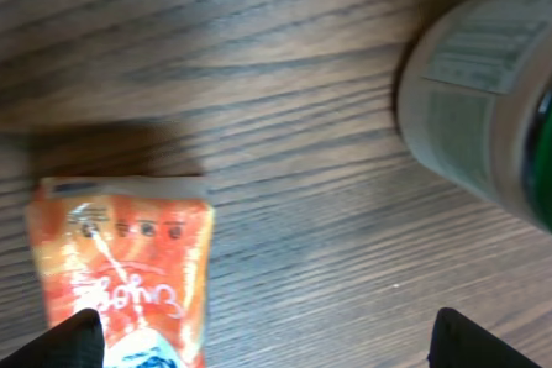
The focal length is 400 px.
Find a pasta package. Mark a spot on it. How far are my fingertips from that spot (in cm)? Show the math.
Where the fingertips would meet: at (256, 330), depth ≈ 9.5 cm
Pasta package: at (120, 230), depth ≈ 11.2 cm
Ahead = object depth - fingertip depth = 11.2 - 9.5 = 1.7 cm
Right of the fingertips ≈ -3.8 cm
Down from the fingertips ≈ -2.2 cm
Straight-line distance = √(ahead² + right² + down²) = √(1.7² + (-3.8)² + (-2.2)²) = 4.7 cm
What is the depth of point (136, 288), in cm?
11.9
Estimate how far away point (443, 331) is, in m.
0.087
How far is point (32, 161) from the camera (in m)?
0.126
